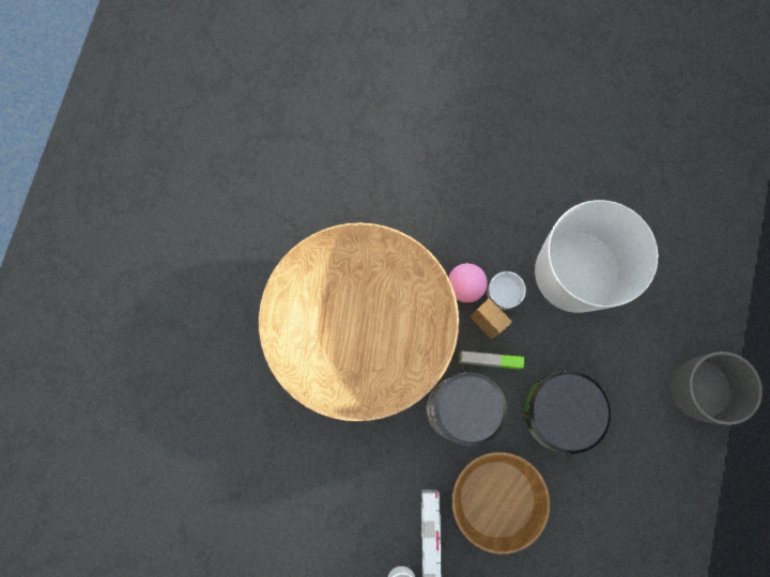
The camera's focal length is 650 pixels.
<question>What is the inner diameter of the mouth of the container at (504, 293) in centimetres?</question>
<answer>3.8</answer>
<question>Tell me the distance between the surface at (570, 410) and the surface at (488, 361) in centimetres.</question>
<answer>9.7</answer>
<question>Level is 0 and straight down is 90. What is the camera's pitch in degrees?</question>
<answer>79</answer>
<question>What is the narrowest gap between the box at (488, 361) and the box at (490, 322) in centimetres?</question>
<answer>1.8</answer>
